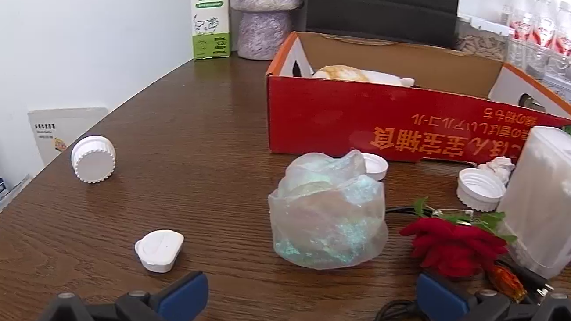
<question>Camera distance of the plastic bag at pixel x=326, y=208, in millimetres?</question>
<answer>153 millimetres.</answer>
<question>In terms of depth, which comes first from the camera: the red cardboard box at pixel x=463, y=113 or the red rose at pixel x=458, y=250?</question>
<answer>The red rose.</answer>
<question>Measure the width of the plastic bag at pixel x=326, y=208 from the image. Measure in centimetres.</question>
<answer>5.9 centimetres.</answer>
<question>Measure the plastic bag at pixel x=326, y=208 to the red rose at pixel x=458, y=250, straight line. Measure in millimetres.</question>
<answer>71 millimetres.</answer>
